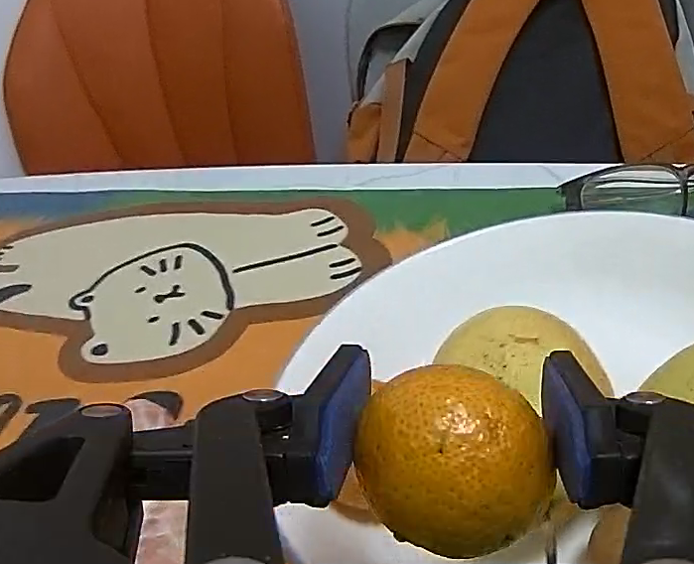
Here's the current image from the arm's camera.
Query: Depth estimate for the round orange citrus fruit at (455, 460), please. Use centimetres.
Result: roughly 11.4 centimetres
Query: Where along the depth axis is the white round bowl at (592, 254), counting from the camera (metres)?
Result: roughly 0.296 metres
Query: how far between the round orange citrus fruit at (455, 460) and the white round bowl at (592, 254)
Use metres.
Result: roughly 0.205 metres
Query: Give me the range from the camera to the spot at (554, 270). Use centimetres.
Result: roughly 30.0 centimetres
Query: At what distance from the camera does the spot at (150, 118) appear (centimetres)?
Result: roughly 110.3 centimetres
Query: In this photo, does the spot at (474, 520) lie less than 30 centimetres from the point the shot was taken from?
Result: yes
